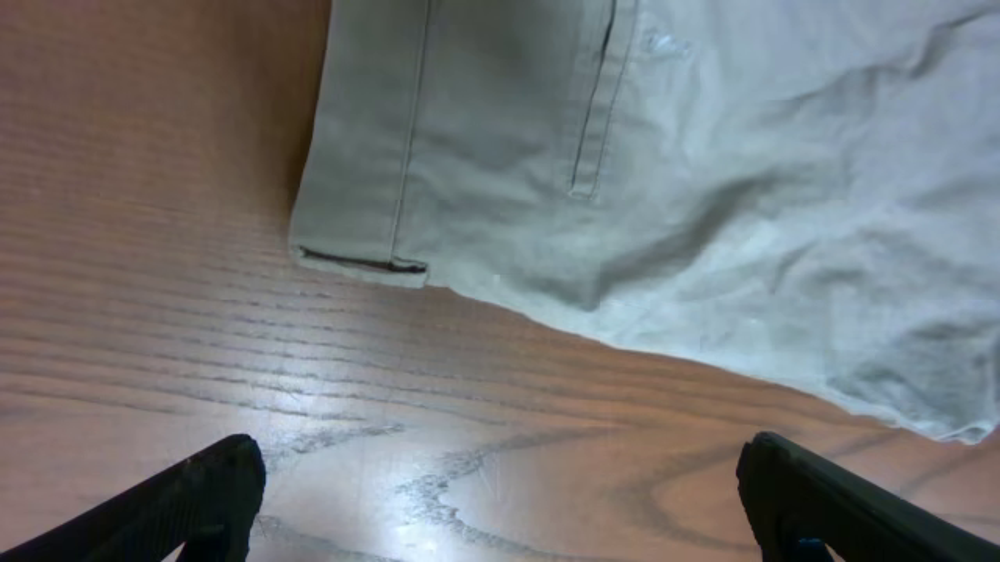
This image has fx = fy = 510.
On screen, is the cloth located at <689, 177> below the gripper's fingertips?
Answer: No.
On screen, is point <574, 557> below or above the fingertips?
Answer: Point <574, 557> appears below the fingertips in the photo.
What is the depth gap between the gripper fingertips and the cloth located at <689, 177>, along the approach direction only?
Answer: Something like 17.2 cm.
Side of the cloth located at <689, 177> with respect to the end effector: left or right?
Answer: Right, no doubt.
